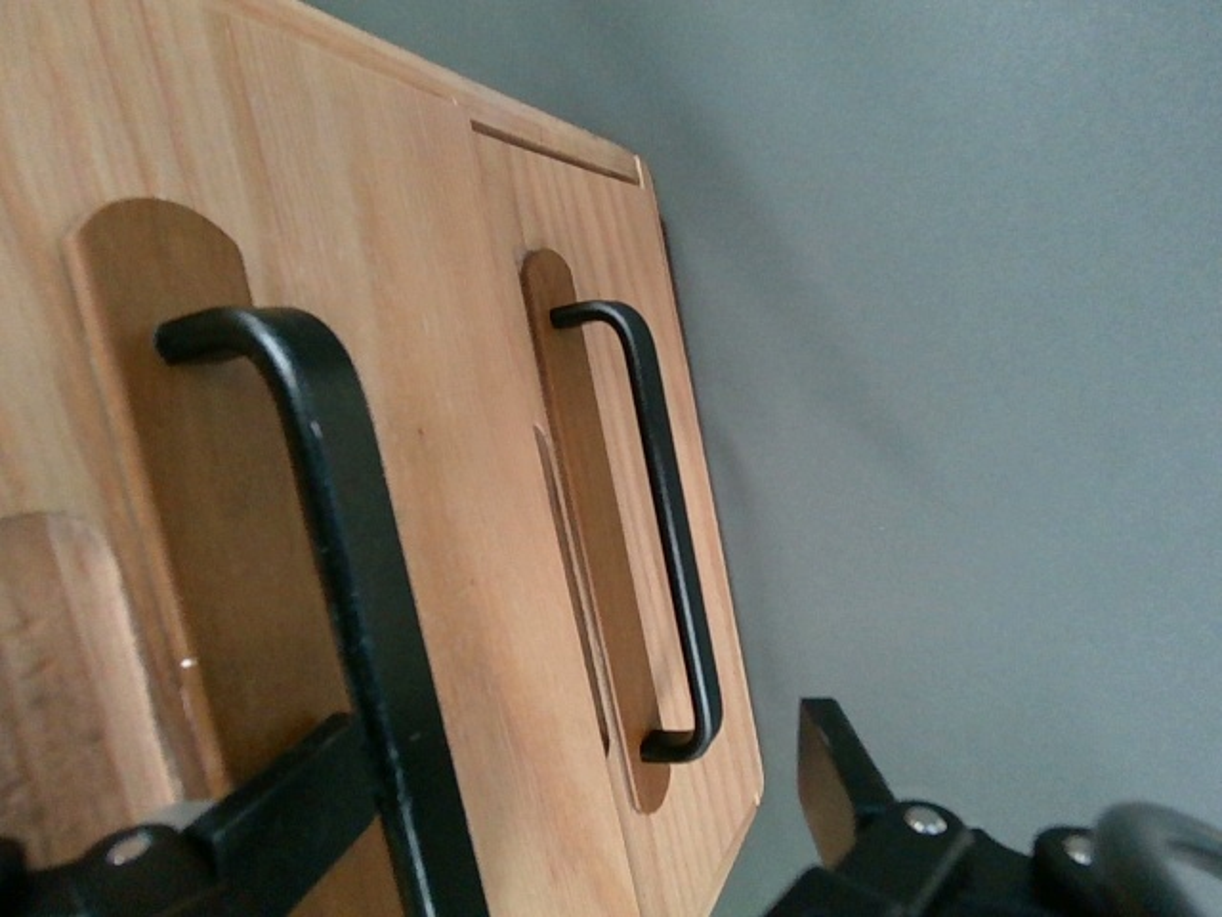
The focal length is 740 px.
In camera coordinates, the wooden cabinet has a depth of 11.5 cm.
